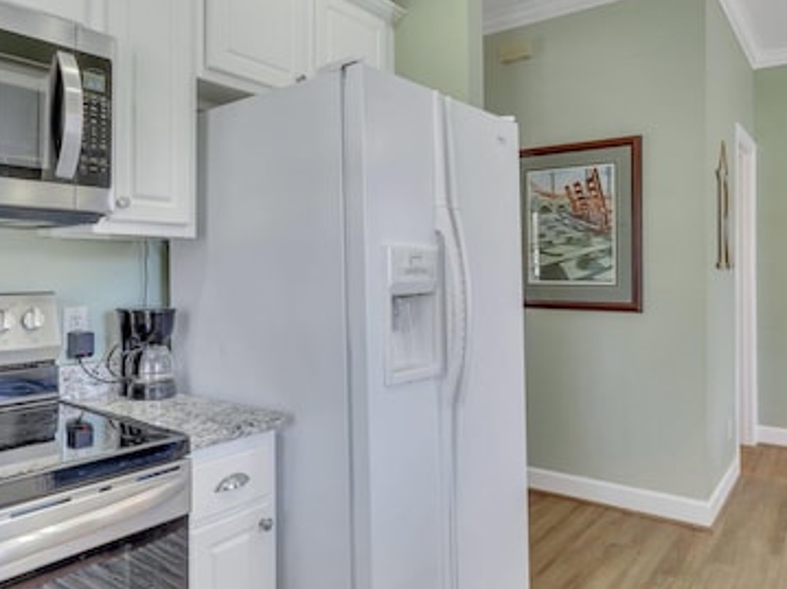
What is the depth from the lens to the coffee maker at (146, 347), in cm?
187.1
